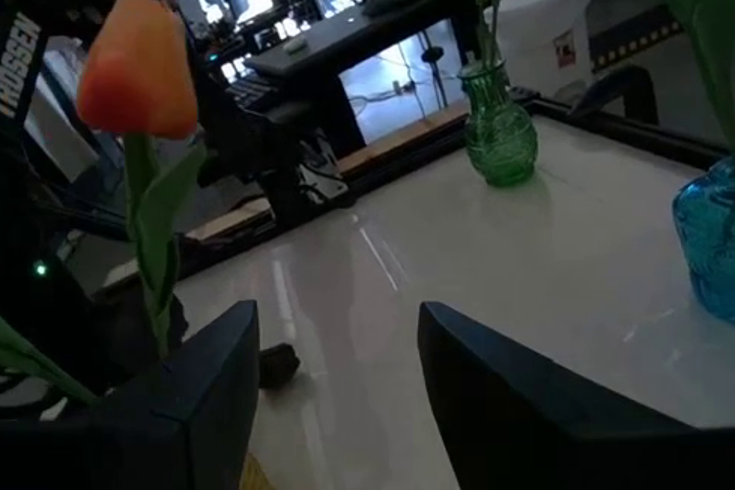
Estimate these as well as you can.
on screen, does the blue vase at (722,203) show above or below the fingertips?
Above.
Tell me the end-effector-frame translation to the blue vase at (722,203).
23.4cm to the right, then 2.4cm down, then 17.2cm forward.
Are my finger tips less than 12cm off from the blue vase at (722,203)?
Nope.
